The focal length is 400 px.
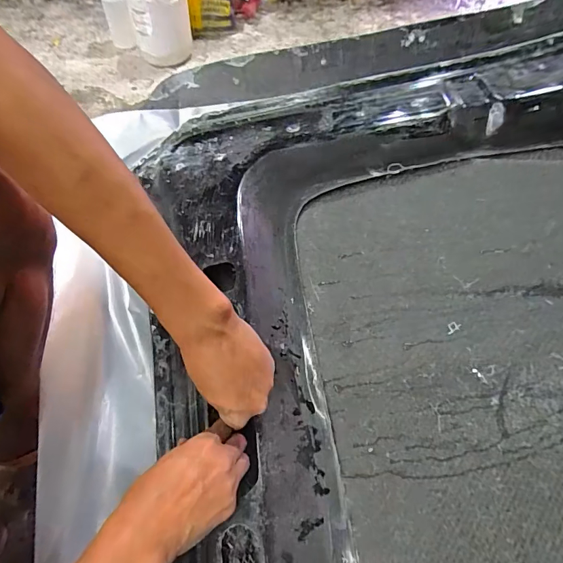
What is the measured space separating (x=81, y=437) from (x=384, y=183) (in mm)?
559

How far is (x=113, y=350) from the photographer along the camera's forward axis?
1.604 ft

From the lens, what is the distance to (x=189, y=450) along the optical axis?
33.1 centimetres

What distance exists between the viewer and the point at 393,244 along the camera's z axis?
21.57 inches

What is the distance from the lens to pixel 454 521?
412 millimetres

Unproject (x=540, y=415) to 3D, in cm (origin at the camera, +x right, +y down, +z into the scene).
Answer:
(29.1, 15.4, 47.0)

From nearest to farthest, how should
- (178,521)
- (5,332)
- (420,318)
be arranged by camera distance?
(178,521)
(5,332)
(420,318)

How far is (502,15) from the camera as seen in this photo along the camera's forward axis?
62.1cm

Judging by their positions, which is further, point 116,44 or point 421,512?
point 116,44

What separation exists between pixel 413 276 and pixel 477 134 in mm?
226

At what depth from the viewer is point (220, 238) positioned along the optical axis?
0.511 metres

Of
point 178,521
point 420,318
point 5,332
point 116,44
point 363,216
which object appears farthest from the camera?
point 116,44

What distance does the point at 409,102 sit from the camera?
59.2 cm

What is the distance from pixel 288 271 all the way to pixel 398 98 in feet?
0.998

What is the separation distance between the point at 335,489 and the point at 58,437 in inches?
15.33

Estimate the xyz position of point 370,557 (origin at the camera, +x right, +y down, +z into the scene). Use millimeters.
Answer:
(86, 270, 386)

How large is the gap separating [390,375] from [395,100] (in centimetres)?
38.9

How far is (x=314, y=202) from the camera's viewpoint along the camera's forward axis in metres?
0.587

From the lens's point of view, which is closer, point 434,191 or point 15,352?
point 15,352

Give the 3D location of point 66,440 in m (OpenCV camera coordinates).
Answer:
(-0.304, 0.225, 0.534)

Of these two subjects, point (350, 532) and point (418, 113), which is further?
point (418, 113)

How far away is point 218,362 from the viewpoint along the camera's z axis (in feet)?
1.134

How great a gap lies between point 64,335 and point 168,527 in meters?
0.365
